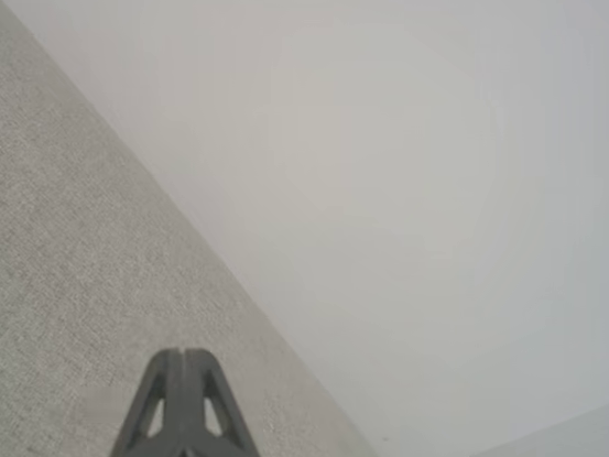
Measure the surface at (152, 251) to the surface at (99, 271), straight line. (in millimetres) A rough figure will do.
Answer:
64 millimetres
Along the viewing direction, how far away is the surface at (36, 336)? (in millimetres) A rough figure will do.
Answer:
207 millimetres
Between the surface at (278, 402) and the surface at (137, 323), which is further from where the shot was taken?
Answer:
The surface at (278, 402)
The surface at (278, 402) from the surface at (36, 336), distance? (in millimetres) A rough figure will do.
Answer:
189 millimetres
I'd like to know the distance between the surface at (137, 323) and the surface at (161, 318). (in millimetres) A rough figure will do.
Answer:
24 millimetres
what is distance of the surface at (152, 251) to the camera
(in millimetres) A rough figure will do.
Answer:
335 millimetres
